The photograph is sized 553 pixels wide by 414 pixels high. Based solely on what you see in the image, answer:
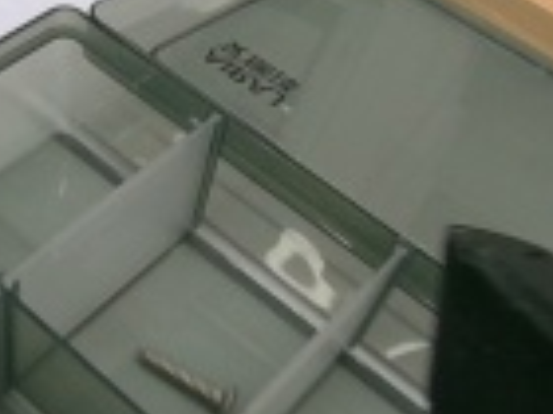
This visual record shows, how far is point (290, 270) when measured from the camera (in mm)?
216

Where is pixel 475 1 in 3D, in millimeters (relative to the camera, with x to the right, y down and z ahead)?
(64, -67, 297)

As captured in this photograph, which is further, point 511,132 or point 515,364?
point 511,132

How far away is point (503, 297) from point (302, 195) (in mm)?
105

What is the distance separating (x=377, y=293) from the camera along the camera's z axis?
0.577ft

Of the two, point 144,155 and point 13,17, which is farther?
point 13,17

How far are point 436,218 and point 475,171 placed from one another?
24mm

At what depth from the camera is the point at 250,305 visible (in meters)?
0.21

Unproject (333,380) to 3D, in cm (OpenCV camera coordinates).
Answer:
(1.2, 4.0, 20.0)

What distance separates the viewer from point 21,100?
0.21 m

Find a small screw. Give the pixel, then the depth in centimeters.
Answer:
(183, 376), 19.1 centimeters

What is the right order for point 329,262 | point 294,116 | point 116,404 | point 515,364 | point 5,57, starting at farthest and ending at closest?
point 294,116 > point 329,262 > point 5,57 > point 116,404 > point 515,364

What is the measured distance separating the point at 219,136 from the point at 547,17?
0.15m

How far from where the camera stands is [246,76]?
0.24 metres

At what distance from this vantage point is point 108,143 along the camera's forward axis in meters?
0.23

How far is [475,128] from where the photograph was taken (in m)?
0.26

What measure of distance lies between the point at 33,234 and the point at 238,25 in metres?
0.09

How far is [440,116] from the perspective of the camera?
262 mm
